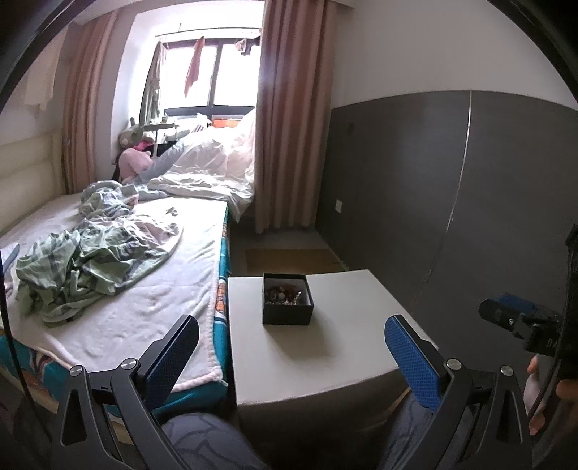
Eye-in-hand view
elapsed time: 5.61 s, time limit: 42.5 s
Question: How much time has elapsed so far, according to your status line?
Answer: The elapsed time is 5.61 s.

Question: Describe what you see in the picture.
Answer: A bedroom seen through a wide-angle lens, with a gripper's two fingers in front of a white table holding a small dark box, a bed with crumpled fabric on the left, and a window with long curtains behind.

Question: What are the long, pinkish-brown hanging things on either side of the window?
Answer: They are curtains.

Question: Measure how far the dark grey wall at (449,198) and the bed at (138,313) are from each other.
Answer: Around 1.084 m

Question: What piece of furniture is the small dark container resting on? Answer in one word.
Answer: Table

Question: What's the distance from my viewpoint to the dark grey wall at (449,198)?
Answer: Around 0.707 m

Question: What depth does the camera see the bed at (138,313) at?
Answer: Around 0.406 m

